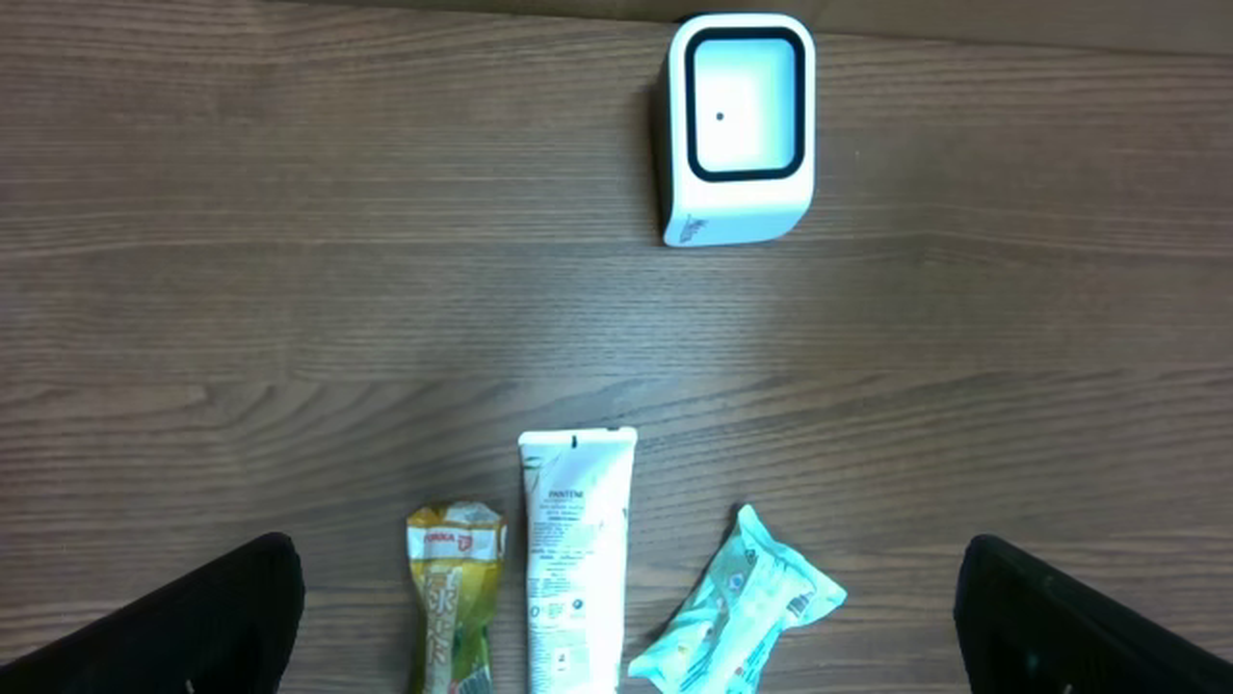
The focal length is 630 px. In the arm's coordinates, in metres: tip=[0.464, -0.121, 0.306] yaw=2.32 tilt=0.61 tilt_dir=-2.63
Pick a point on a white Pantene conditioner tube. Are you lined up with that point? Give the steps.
White Pantene conditioner tube: pixel (575, 461)
Going straight down, the gripper lands at: (539, 466)
Offset right in the image ~ 0.021 m
Offset up in the image ~ 0.004 m
Image right, in the arm's axes = (cos(yaw), sin(yaw)) = (cos(2.32), sin(2.32)) = (-0.681, 0.732)
Image up, in the arm's axes = (-sin(yaw), cos(yaw)) = (-0.732, -0.681)
Move = offset right * image right + offset up * image up = 0.021 * (-0.681, 0.732) + 0.004 * (-0.732, -0.681) = (-0.017, 0.013) m
New position = tip + move = (0.464, -0.121) + (-0.017, 0.013) = (0.447, -0.108) m
Distance to move = sqrt((-0.017)**2 + 0.013**2) = 0.021 m
Lined up (within 0.02 m)? 0.021 >= 0.02, so no
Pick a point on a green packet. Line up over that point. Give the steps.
Green packet: pixel (763, 594)
Going straight down, the gripper lands at: (539, 466)
Offset right in the image ~ 0.135 m
Offset up in the image ~ -0.075 m
Image right, in the arm's axes = (cos(yaw), sin(yaw)) = (cos(2.32), sin(2.32)) = (-0.681, 0.732)
Image up, in the arm's axes = (-sin(yaw), cos(yaw)) = (-0.732, -0.681)
Move = offset right * image right + offset up * image up = 0.135 * (-0.681, 0.732) + (-0.075) * (-0.732, -0.681) = (-0.037, 0.150) m
New position = tip + move = (0.464, -0.121) + (-0.037, 0.150) = (0.427, 0.029) m
Distance to move = sqrt((-0.037)**2 + 0.150**2) = 0.154 m
Lined up already (within 0.02 m)? 0.154 >= 0.02, so no
